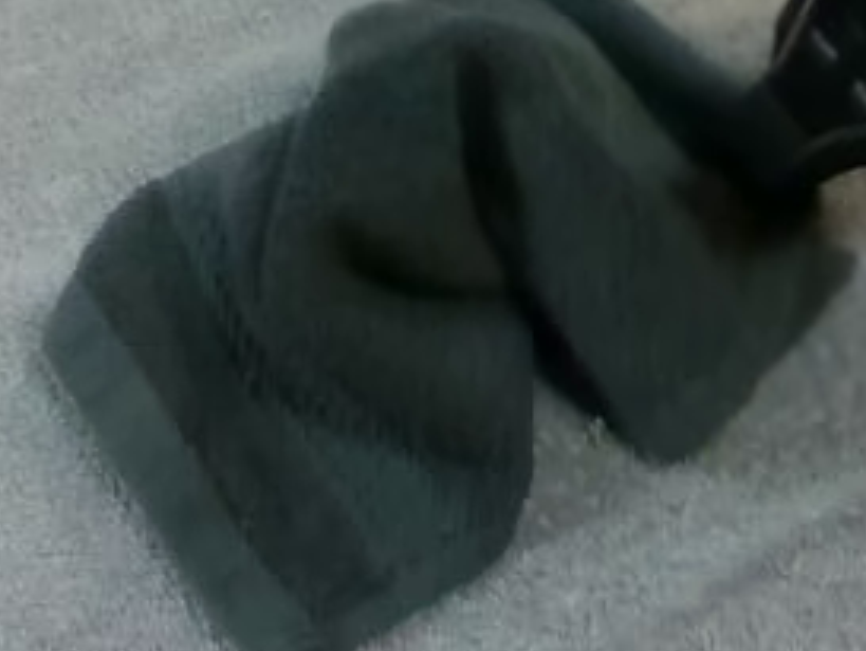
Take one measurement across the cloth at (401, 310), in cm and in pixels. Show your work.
Actual span ≈ 18.5 cm
Edges: (130, 483), (740, 95)
Apparent span = √((740 − 130)² + (483 − 95)²) = 723 px
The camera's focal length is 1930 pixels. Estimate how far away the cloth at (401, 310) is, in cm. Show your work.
Depth = focal length × actual span ÷ apparent span = 1930 × 18.5 ÷ 723 = 49.4 cm
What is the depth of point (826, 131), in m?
0.479
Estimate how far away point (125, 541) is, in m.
0.457
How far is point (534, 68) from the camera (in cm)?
44.7
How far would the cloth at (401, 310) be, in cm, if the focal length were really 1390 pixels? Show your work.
Depth = focal length × actual span ÷ apparent span = 1390 × 18.5 ÷ 723 = 35.6 cm
